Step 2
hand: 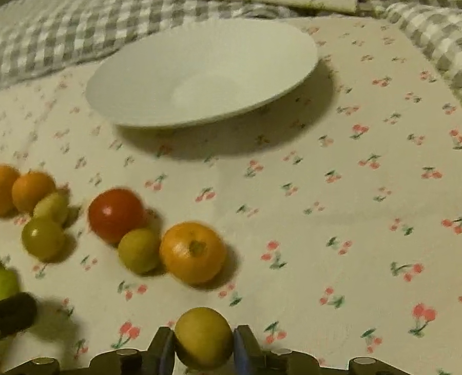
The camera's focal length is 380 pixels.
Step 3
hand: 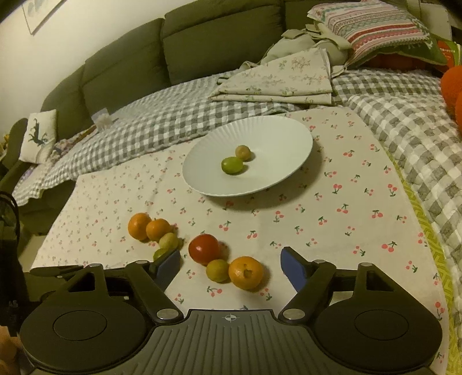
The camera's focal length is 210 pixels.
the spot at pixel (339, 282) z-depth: 3.0 inches
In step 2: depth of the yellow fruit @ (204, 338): 4.8 inches
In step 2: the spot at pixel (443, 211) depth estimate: 8.3 inches
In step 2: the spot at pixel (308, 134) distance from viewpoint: 11.5 inches
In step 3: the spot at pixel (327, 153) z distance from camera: 12.1 inches
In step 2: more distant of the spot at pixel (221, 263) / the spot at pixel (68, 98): The spot at pixel (68, 98)
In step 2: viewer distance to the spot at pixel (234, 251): 8.7 inches
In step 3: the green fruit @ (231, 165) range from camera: 13.3 inches
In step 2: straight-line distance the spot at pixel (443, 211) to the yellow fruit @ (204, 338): 6.7 inches
